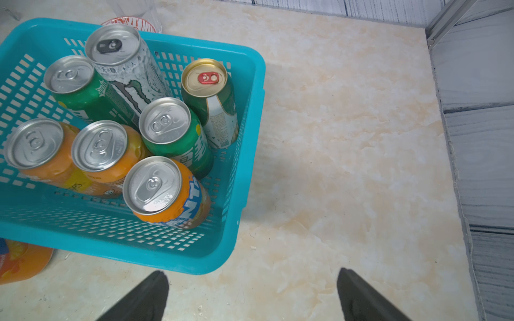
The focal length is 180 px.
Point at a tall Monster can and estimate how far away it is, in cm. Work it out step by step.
Pixel: (118, 52)
Edge pixels: (108, 80), (150, 51)
Size in pixels = √((150 − 108)² + (80 − 51)²) = 51 px
Physical size ≈ 5.1 cm
Depth = focal length × physical size / size in pixels = 180 × 5.1 / 51 = 18.0 cm
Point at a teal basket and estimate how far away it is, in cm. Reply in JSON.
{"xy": [49, 216], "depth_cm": 20.7}
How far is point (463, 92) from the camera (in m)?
0.346
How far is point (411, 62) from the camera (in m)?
0.371
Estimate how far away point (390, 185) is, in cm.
28.9
